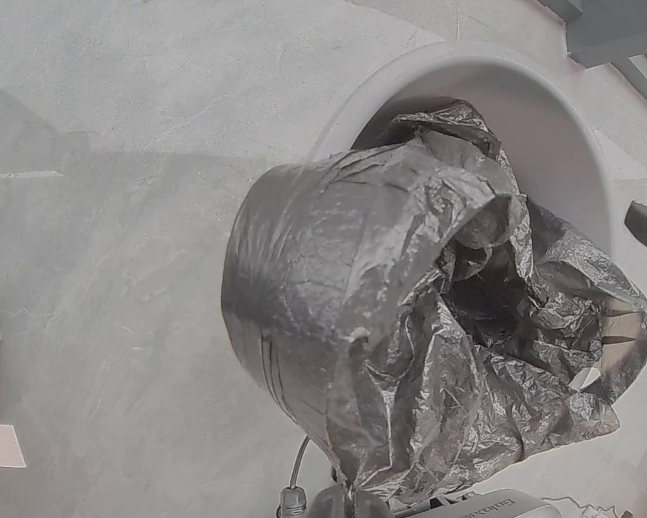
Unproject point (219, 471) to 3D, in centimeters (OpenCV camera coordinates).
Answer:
(-12.8, 24.6, 33.5)

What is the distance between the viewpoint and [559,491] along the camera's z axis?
658 millimetres

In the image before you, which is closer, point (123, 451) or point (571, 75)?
point (123, 451)

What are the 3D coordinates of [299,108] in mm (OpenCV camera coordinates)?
(-26, -158, 344)

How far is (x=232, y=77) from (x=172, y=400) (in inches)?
13.33

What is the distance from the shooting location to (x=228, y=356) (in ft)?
1.10

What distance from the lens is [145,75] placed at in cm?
29.3

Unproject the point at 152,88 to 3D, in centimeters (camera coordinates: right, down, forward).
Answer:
(-16.6, -17.1, 29.7)

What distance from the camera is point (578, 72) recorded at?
502 mm

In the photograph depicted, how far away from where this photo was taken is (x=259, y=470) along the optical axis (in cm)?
35.1

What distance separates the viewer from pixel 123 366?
0.30 m

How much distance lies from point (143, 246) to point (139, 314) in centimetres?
6.7

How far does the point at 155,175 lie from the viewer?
1.001 ft

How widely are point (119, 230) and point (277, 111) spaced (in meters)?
0.20

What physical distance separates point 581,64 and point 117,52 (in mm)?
738

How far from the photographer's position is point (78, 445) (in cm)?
28.0

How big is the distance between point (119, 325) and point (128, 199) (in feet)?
0.40

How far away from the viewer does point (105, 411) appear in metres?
0.29

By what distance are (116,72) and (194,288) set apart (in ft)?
0.76

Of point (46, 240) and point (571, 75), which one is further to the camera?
point (571, 75)

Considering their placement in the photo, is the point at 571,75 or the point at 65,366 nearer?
the point at 65,366
